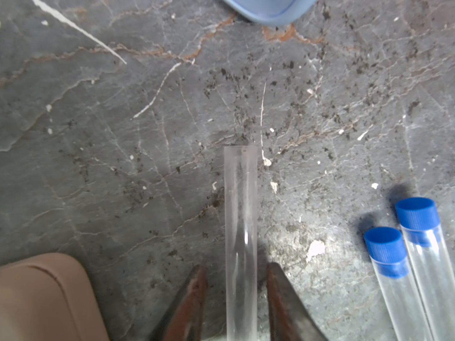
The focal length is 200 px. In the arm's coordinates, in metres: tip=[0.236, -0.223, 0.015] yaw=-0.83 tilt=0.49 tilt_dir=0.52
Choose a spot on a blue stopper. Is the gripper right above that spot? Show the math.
Blue stopper: pixel (384, 238)
Where the gripper would land: (235, 275)
Gap right in the picture ≈ 0.073 m
Gap up in the picture ≈ 0.017 m
Picture right, in the arm's axes = (cos(yaw), sin(yaw)) = (cos(-0.83), sin(-0.83)) = (0.675, -0.738)
Picture up, in the arm's axes = (-sin(yaw), cos(yaw)) = (0.738, 0.675)
Move = gap right · picture right + gap up · picture up = 0.073 · (0.675, -0.738) + 0.017 · (0.738, 0.675) = (0.062, -0.042) m
Goal = tip + move = (0.236, -0.223) + (0.062, -0.042) = (0.298, -0.265) m
Distance to move = √(0.062² + (-0.042)²) = 0.075 m
Lined up (within 0.02 m)? 0.075 ≥ 0.02, so no
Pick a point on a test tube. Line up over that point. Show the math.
Test tube: pixel (238, 297)
Where the gripper would land: (235, 275)
Gap right in the picture ≈ 0.002 m
Gap up in the picture ≈ -0.011 m
Picture right, in the arm's axes = (cos(yaw), sin(yaw)) = (cos(-0.83), sin(-0.83)) = (0.675, -0.738)
Picture up, in the arm's axes = (-sin(yaw), cos(yaw)) = (0.738, 0.675)
Move = gap right · picture right + gap up · picture up = 0.002 · (0.675, -0.738) + (-0.011) · (0.738, 0.675) = (-0.007, -0.009) m
Goal = tip + move = (0.236, -0.223) + (-0.007, -0.009) = (0.229, -0.232) m
Distance to move = √((-0.007)² + (-0.009)²) = 0.011 m
Lined up before moving (within 0.02 m)? 0.011 < 0.02, so yes
